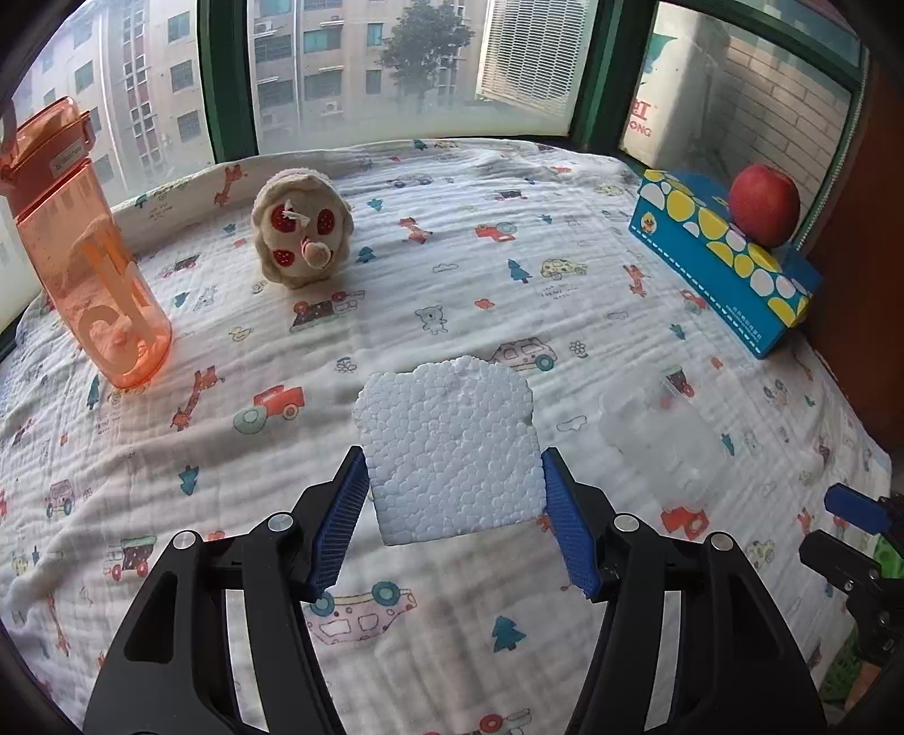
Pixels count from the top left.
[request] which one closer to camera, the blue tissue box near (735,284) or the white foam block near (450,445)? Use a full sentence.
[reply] Checking the blue tissue box near (735,284) against the white foam block near (450,445), the one with less depth is the white foam block.
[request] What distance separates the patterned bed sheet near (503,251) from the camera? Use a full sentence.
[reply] The camera is separated from the patterned bed sheet near (503,251) by 11.7 in.
